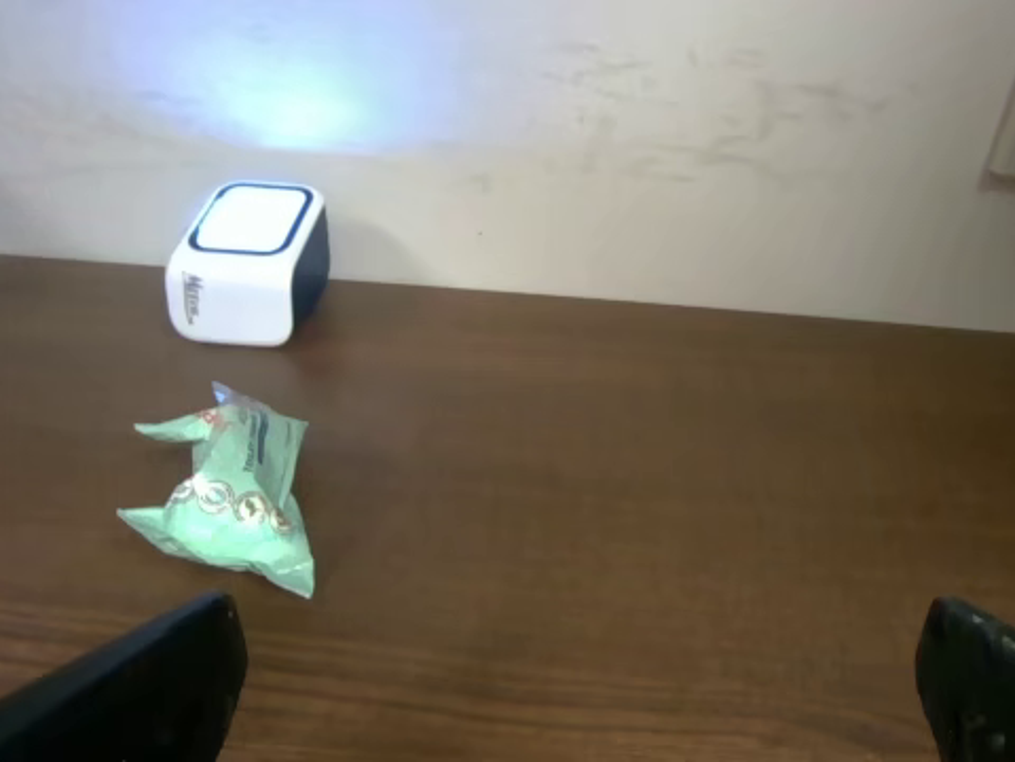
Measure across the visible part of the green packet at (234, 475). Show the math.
True span ≈ 8.1 cm
Edges: (207, 561), (258, 402)
Apparent span = √((258 - 207)² + (561 - 402)²) = 167 px
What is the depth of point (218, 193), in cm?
54.1
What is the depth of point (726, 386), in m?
0.505
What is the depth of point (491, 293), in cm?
62.2
